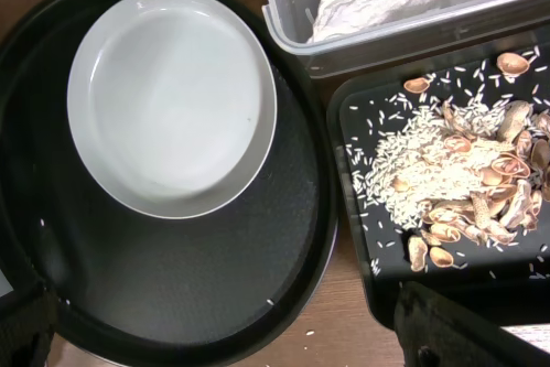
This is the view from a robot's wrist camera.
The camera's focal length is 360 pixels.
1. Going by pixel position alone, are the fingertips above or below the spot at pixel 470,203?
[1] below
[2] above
[1] below
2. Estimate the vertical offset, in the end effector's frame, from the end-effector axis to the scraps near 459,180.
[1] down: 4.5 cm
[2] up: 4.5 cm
[1] down: 4.5 cm
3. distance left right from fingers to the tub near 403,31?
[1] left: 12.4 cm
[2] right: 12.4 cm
[2] right: 12.4 cm
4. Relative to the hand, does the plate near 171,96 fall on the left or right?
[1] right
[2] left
[2] left
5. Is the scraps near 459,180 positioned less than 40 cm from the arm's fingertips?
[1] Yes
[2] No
[1] Yes
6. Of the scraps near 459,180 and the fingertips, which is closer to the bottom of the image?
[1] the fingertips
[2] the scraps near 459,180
[1] the fingertips
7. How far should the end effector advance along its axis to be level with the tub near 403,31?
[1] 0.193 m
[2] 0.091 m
[1] 0.193 m
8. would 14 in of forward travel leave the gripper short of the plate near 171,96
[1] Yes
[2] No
[2] No
